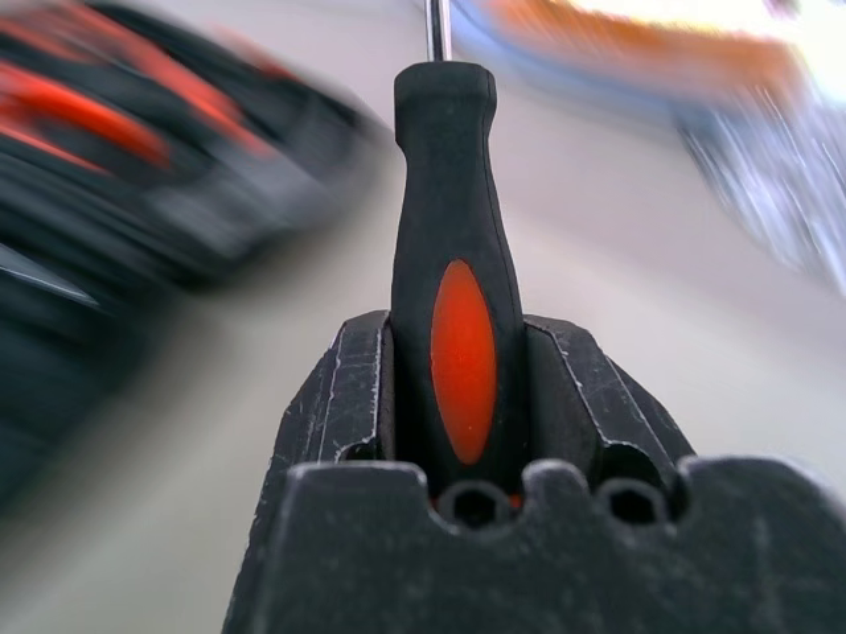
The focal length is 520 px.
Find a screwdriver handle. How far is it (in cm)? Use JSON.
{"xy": [456, 313], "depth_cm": 8.8}
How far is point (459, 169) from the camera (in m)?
0.10
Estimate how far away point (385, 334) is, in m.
0.09
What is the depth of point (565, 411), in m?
0.07
